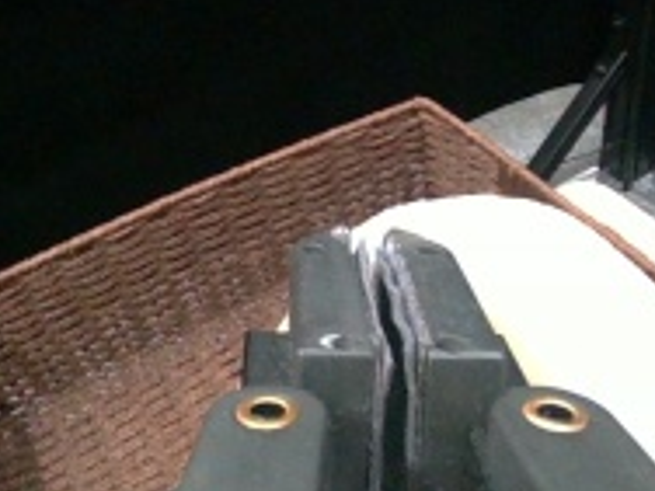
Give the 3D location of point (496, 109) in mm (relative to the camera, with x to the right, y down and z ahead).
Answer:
(323, -262, 1474)

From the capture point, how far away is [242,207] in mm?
499

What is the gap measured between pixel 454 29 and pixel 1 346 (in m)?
1.038

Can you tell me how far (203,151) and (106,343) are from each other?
2.369 ft

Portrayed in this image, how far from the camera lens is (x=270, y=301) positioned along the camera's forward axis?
1.797 ft

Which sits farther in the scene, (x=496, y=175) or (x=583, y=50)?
(x=583, y=50)

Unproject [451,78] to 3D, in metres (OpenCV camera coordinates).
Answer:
(0.220, -0.301, 1.368)

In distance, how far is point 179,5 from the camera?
3.418 feet

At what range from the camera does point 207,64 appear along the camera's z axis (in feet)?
3.653

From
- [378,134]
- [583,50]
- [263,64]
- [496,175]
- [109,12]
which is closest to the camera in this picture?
[496,175]

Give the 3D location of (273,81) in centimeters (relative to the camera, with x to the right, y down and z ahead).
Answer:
(-8.6, -25.8, 118.6)

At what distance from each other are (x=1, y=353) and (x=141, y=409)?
0.316ft

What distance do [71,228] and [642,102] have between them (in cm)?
104.4

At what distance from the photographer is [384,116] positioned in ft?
1.646

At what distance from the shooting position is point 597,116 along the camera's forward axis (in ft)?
5.054

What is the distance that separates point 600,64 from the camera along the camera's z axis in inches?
55.58

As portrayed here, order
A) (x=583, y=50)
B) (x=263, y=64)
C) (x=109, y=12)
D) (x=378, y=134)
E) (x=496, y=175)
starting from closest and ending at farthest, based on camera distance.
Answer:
(x=496, y=175) → (x=378, y=134) → (x=109, y=12) → (x=263, y=64) → (x=583, y=50)

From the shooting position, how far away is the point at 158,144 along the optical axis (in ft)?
3.765

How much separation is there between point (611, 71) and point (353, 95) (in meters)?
0.484

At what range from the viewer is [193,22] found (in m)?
1.066

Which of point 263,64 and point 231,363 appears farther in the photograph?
point 263,64

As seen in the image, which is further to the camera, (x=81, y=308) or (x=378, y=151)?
(x=378, y=151)

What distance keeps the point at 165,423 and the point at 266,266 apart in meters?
0.129
